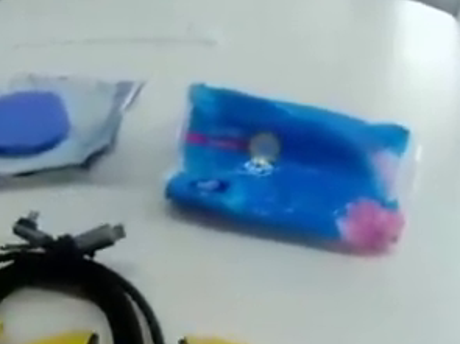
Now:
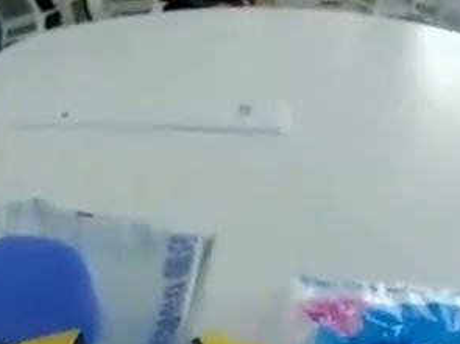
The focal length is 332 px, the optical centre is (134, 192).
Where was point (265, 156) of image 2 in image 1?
[198, 53]
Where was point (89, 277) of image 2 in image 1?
[64, 106]
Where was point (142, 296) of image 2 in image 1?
[99, 111]
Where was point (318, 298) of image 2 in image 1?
hidden
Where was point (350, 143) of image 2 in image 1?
[268, 49]
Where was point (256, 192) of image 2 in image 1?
[187, 69]
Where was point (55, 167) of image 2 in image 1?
[42, 65]
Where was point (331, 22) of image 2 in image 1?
out of view
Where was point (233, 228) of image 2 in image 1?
[166, 85]
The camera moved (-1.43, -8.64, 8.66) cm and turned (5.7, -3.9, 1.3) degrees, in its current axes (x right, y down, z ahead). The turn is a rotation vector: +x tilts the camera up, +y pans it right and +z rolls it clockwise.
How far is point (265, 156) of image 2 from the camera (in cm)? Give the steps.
In image 1: (198, 53)
Lens distortion: too large to triangulate
Depth ≈ 23.7 cm
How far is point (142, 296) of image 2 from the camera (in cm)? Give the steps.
In image 1: (99, 111)
Lens distortion: small
Corrected for the turn = (99, 111) rotated by (-5.7, 3.9, -1.3) degrees = (121, 146)
Disparity in y = 146 - 296 = -150 px
Pixels from centre = 146 - 192 = -46 px
Depth = (focal length · move down - pixels from centre · move ahead) / disparity = (332 · (-8.64) - (-46) · 8.66) / (-150) = (-2868.48 - (-398.36)) / (-150) = -2470.12 / (-150) = 16.5 cm
